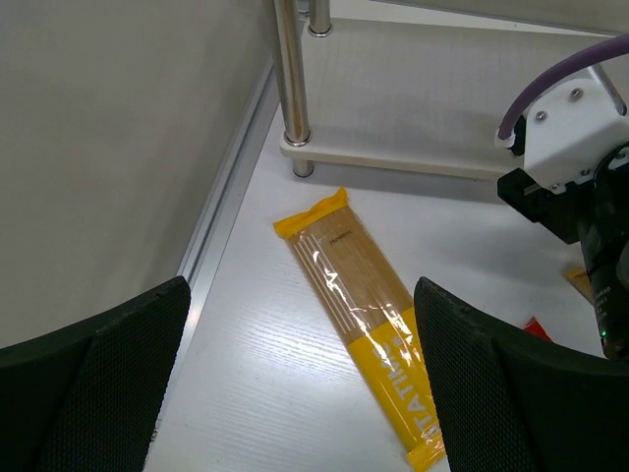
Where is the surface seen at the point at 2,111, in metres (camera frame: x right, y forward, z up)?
(-0.182, 0.222, 0.074)

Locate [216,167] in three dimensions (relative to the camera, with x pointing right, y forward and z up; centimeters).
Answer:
(-13.0, 51.1, 9.5)

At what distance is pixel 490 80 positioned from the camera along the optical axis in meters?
0.428

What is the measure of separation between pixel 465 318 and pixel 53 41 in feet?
0.953

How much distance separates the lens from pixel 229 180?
1.640 feet

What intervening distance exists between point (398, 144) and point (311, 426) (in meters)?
0.296

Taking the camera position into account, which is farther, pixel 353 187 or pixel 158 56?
pixel 353 187

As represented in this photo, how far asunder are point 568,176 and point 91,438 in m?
0.282

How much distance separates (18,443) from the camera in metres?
0.069

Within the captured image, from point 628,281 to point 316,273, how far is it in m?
0.266

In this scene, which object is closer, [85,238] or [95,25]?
[95,25]

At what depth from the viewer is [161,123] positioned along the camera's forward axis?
1.244ft

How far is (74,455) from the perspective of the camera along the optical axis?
0.270 feet

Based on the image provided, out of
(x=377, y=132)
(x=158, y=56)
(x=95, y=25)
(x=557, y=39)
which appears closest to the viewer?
(x=95, y=25)

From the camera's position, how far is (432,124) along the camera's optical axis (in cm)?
41.0

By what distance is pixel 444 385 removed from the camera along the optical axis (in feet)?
0.352

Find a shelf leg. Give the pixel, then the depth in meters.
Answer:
(290, 79), 0.327 meters

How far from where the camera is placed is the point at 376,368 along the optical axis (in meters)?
0.367
